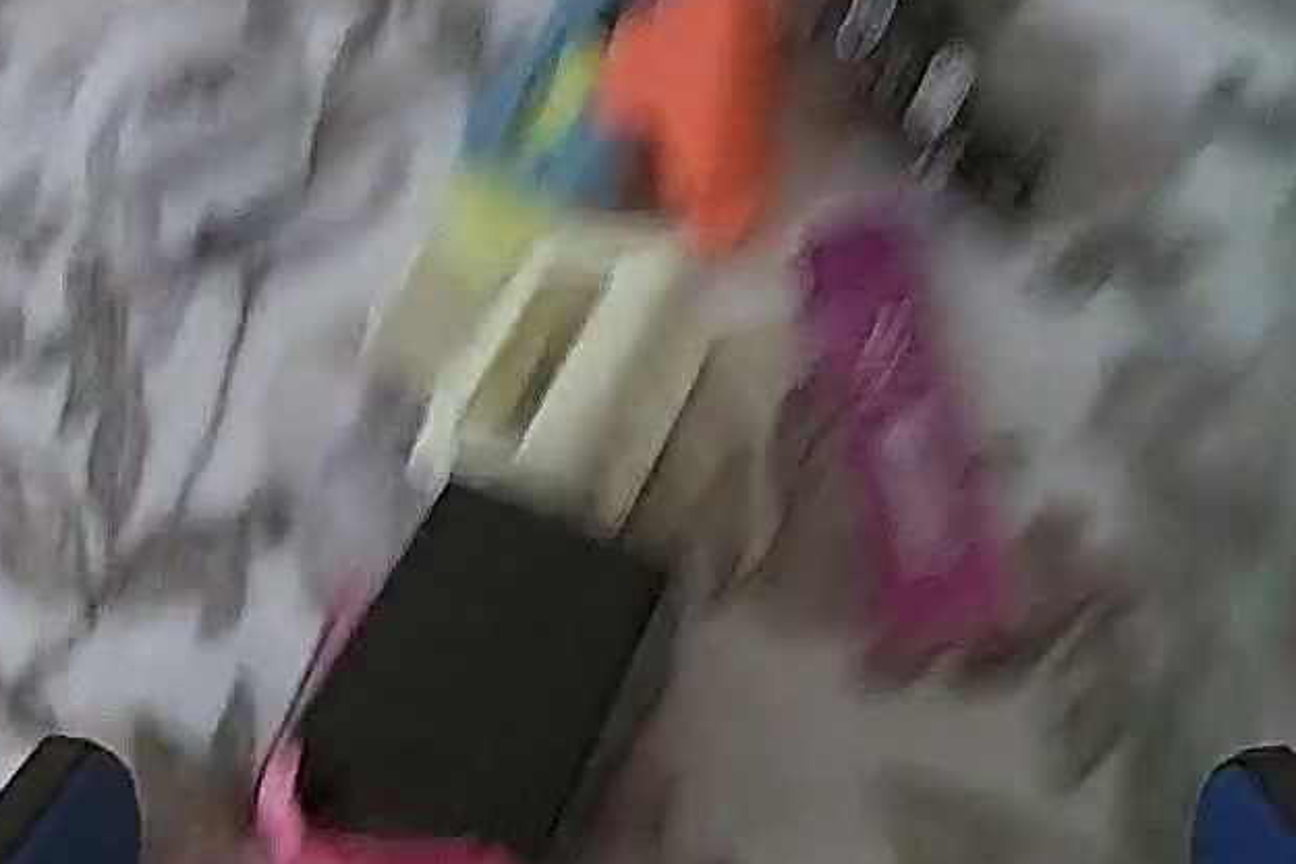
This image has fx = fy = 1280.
Query: How wide does the pink toy at (867,322) measure, in millimetres? No need to be exact. Just the number.
Result: 22
Query: please estimate depth for the pink toy at (867,322)
Measure in millimetres. No need to be exact. Just the number.
Result: 222
